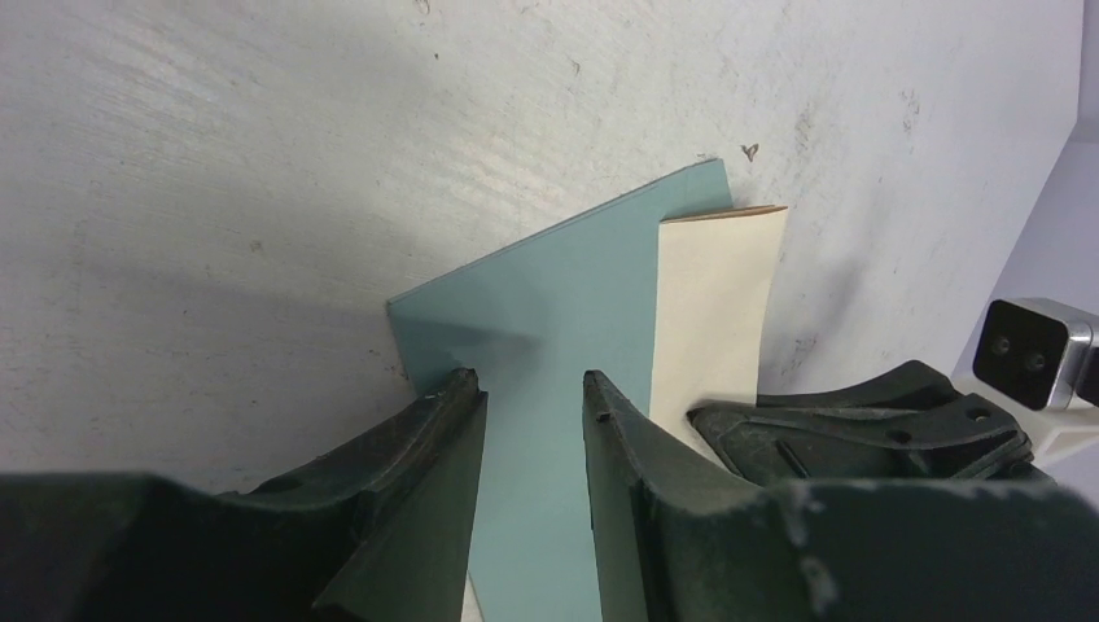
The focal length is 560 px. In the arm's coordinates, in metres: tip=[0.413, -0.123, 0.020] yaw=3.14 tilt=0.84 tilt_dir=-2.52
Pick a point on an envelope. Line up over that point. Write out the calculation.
Envelope: pixel (551, 305)
Where the gripper would land: (497, 362)
Gap right in the picture ~ 0.019 m
Gap up in the picture ~ 0.013 m
Picture right, in the arm's axes = (cos(yaw), sin(yaw)) = (cos(3.14), sin(3.14)) = (-1.000, 0.002)
Picture up, in the arm's axes = (-sin(yaw), cos(yaw)) = (-0.002, -1.000)
Move = gap right * picture right + gap up * picture up = 0.019 * (-1.000, 0.002) + 0.013 * (-0.002, -1.000) = (-0.019, -0.013) m
Goal = tip + move = (0.413, -0.123) + (-0.019, -0.013) = (0.394, -0.136) m
Length of the move = sqrt((-0.019)**2 + (-0.013)**2) = 0.023 m
Lined up already (within 0.02 m)? 0.023 >= 0.02, so no
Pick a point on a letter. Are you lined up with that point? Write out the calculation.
Letter: pixel (717, 305)
Where the gripper would land: (497, 362)
Gap right in the picture ~ 0.095 m
Gap up in the picture ~ -0.006 m (measured in the arm's xy plane; from this camera angle, the point appears above the landing spot)
Picture right, in the arm's axes = (cos(yaw), sin(yaw)) = (cos(3.14), sin(3.14)) = (-1.000, 0.002)
Picture up, in the arm's axes = (-sin(yaw), cos(yaw)) = (-0.002, -1.000)
Move = gap right * picture right + gap up * picture up = 0.095 * (-1.000, 0.002) + (-0.006) * (-0.002, -1.000) = (-0.095, 0.006) m
Goal = tip + move = (0.413, -0.123) + (-0.095, 0.006) = (0.318, -0.117) m
Length of the move = sqrt((-0.095)**2 + 0.006**2) = 0.095 m
Lined up (within 0.02 m)? 0.095 >= 0.02, so no
